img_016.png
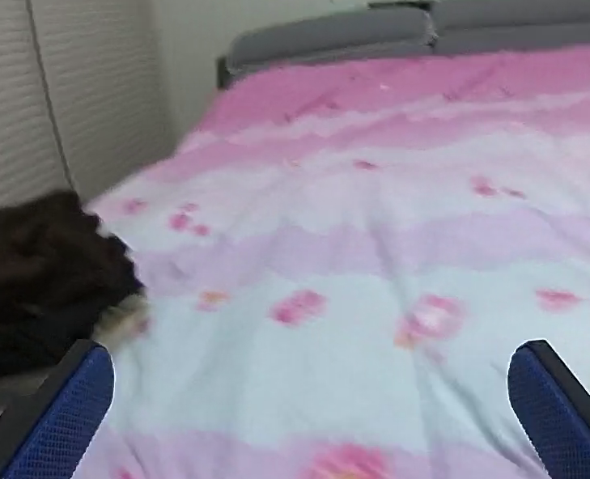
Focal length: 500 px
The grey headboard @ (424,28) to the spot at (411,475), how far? approx. 75.5 in
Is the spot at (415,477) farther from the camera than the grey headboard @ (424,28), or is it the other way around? the grey headboard @ (424,28)
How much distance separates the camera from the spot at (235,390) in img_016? approx. 19.6 in
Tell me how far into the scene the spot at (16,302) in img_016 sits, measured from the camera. approx. 20.0 in
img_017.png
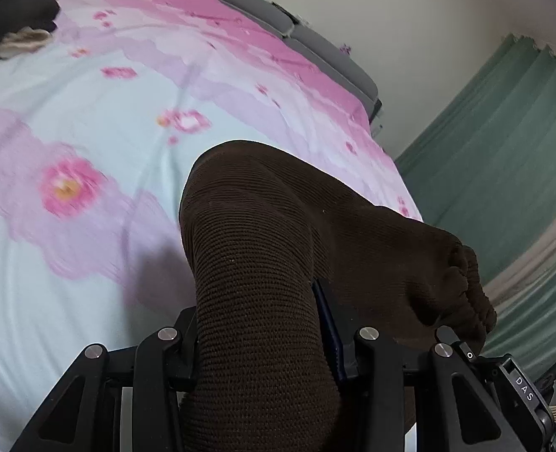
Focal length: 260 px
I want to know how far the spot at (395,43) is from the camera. approx. 65.2 in
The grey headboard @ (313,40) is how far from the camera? approx. 62.0 in
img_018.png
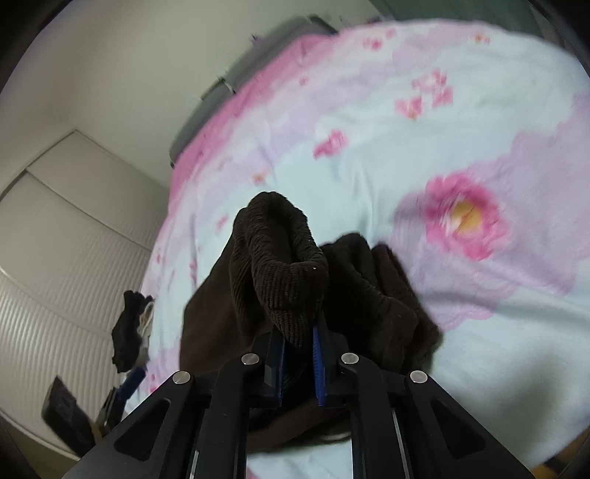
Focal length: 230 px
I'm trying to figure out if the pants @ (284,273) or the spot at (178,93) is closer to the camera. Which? the pants @ (284,273)
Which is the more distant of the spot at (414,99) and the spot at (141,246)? the spot at (141,246)
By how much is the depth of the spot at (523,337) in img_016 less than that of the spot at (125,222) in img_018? 45.7 in
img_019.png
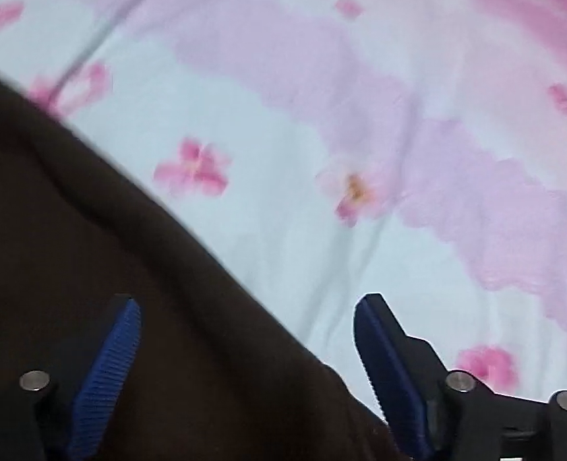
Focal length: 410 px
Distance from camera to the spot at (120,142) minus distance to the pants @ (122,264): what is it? approx. 1.9 in
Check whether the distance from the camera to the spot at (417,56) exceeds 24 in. nope
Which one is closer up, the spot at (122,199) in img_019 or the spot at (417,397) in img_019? the spot at (417,397) in img_019
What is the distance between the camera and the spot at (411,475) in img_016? approx. 14.9 in
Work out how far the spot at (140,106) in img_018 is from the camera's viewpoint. approx. 59.6 in
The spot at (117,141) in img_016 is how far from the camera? approx. 82.9 in
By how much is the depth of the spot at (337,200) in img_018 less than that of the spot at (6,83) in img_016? 46.7 in
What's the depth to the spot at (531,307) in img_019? approx. 10.4 in
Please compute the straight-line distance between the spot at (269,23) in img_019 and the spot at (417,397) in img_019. approx. 13.7 in
